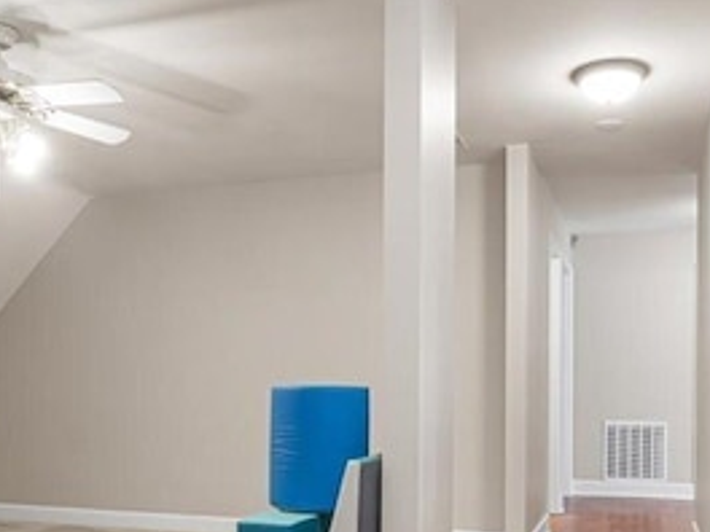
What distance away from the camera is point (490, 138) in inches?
181

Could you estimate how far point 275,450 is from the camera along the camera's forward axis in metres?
2.64

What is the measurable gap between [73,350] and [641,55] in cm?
418

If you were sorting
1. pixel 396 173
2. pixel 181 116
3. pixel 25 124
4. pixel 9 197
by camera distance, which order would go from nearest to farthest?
pixel 396 173, pixel 25 124, pixel 181 116, pixel 9 197

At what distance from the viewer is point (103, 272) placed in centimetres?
584

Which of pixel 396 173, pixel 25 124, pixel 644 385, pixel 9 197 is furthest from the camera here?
pixel 644 385

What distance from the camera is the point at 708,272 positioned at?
4.25m

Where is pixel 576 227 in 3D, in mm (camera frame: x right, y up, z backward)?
(1934, 312, -7217)

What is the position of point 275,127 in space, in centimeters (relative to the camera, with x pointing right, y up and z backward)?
(-40, 68, -442)

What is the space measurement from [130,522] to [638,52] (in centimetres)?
428

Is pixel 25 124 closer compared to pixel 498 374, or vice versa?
pixel 25 124

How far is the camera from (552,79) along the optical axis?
369 centimetres

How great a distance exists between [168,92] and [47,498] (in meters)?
3.30

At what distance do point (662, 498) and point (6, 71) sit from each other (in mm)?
6064

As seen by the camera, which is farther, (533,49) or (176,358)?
(176,358)

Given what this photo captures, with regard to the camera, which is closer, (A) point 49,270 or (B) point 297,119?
(B) point 297,119

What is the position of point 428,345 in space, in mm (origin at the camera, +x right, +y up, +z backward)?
(226, -247, -2483)

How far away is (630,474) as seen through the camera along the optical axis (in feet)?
23.3

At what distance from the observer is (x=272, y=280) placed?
544 cm

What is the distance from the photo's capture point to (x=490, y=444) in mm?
4801

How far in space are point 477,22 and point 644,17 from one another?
1.97 ft

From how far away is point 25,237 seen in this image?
5704 millimetres

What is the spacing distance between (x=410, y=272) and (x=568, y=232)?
5140 mm
